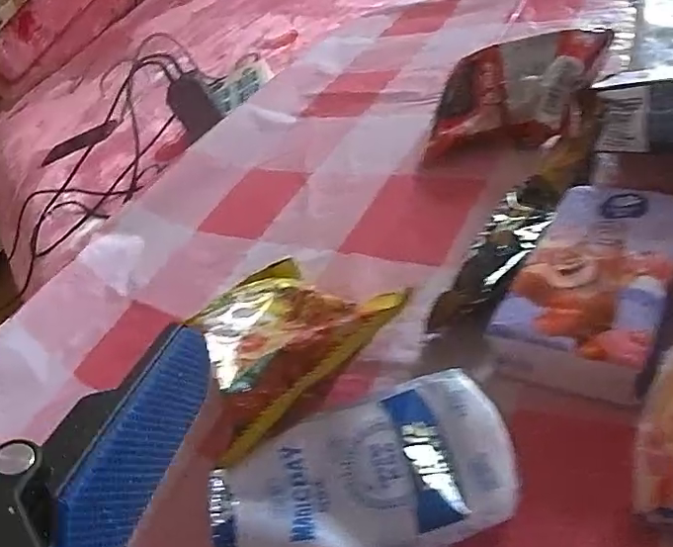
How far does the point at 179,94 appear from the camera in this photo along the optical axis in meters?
0.613

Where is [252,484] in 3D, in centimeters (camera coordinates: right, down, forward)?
(-2.8, 6.6, 18.3)

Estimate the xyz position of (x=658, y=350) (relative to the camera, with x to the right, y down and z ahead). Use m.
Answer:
(0.095, 0.027, 0.166)

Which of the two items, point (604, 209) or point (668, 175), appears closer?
point (604, 209)

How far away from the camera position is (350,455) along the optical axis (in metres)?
0.177

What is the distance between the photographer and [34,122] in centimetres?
117.1

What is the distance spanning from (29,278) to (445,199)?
22.91 inches

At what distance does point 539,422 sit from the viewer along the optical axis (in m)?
0.180

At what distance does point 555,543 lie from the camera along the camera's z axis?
0.495ft

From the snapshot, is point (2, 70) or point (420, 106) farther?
point (2, 70)

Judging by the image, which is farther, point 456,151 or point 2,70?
point 2,70

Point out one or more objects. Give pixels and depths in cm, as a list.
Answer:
- yellow wrapper (287,343): 20.4 cm
- white pouch (366,472): 17.0 cm

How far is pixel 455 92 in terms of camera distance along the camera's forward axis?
30.7 centimetres

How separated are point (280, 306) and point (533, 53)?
6.73 inches

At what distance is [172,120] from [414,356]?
0.686 m

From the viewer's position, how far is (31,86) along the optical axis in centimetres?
148.6

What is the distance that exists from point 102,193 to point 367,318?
0.604 meters

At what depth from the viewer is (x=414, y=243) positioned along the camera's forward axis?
0.266 m
